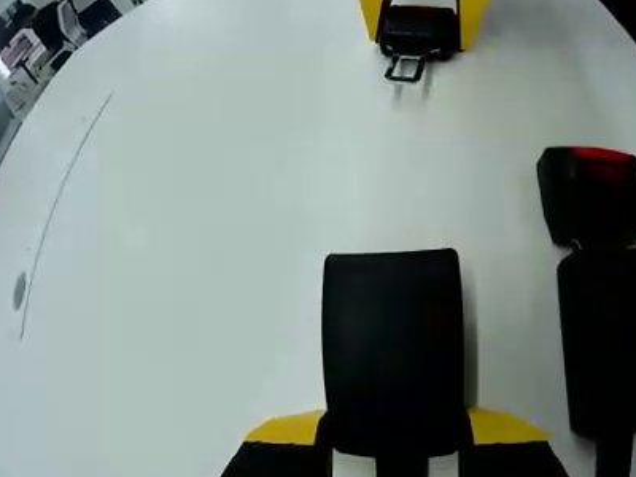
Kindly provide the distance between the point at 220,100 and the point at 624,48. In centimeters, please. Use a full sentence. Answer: Measured in 3D, the distance from the point at 220,100 to the point at 624,48 is 34.4 centimeters.
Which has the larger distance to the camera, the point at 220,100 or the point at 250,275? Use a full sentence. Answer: Measured from the camera, the farther of the point at 220,100 and the point at 250,275 is the point at 220,100.
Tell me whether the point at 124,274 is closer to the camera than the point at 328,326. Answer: no
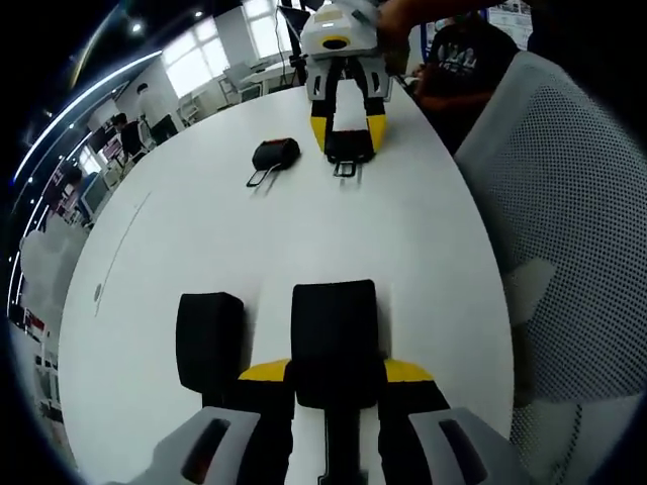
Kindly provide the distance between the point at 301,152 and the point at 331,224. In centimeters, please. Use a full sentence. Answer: Measured in 3D, the distance from the point at 301,152 to the point at 331,224 is 13.2 centimeters.
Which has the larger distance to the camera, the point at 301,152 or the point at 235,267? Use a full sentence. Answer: Measured from the camera, the farther of the point at 301,152 and the point at 235,267 is the point at 301,152.
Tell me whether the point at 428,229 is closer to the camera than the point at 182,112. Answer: yes
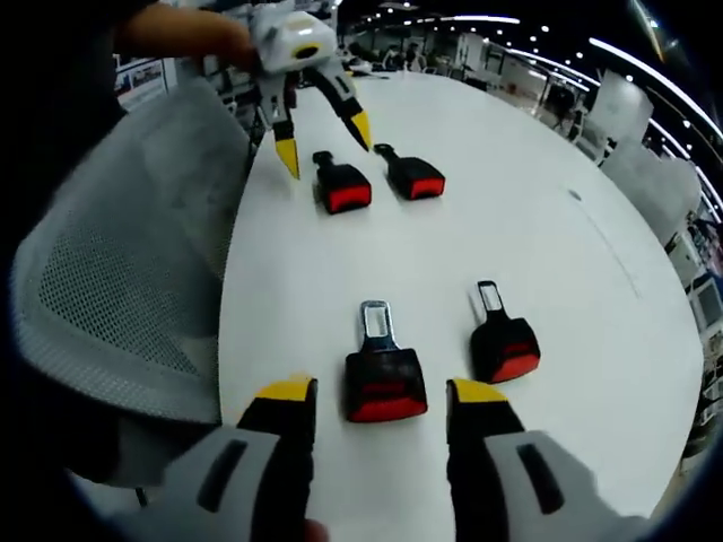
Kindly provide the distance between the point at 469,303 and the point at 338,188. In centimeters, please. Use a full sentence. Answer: Measured in 3D, the distance from the point at 469,303 to the point at 338,188 is 16.8 centimeters.
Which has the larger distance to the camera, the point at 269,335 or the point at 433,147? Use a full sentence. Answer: Measured from the camera, the farther of the point at 269,335 and the point at 433,147 is the point at 433,147.
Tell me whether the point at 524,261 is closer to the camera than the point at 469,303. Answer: no
